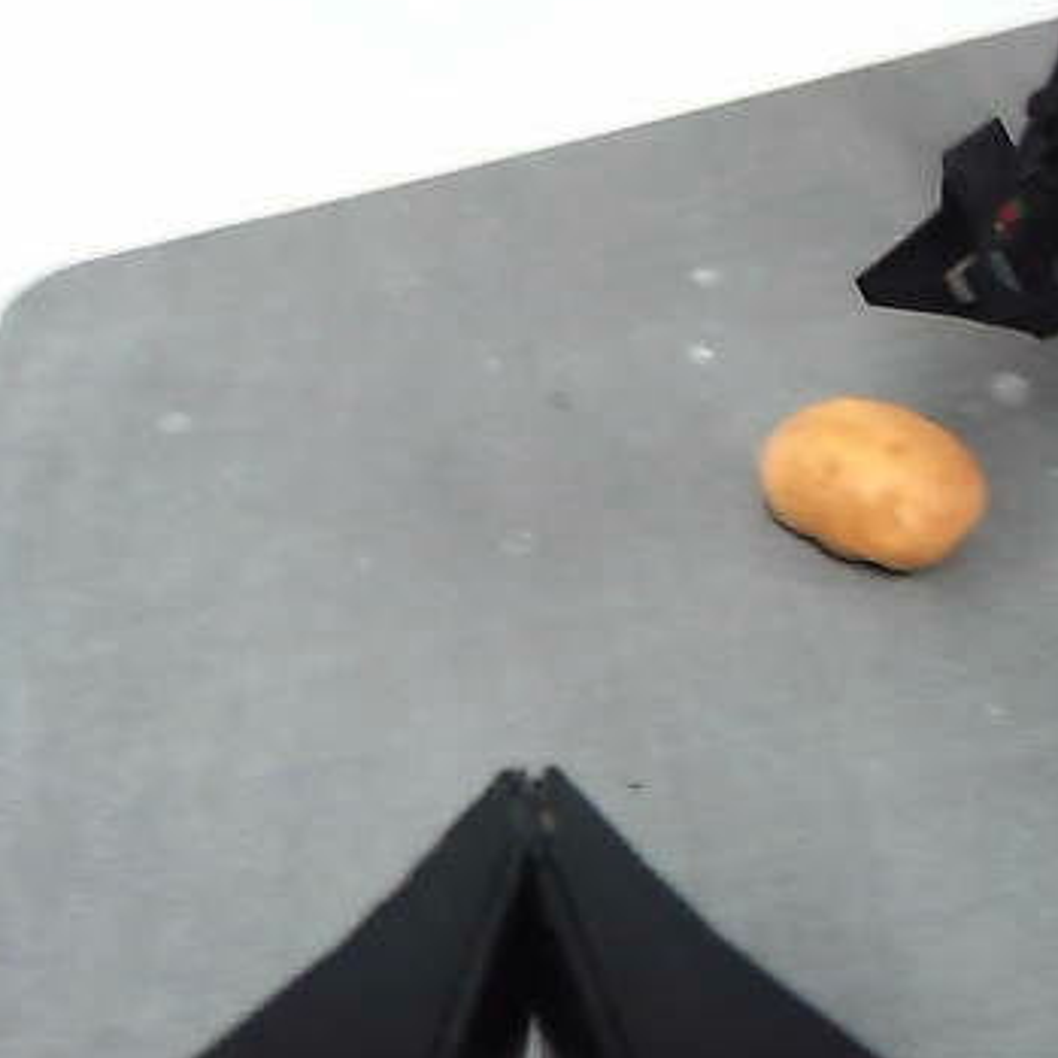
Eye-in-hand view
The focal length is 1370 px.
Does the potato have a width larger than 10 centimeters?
No

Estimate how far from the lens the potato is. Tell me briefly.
52.9 centimeters, roughly.

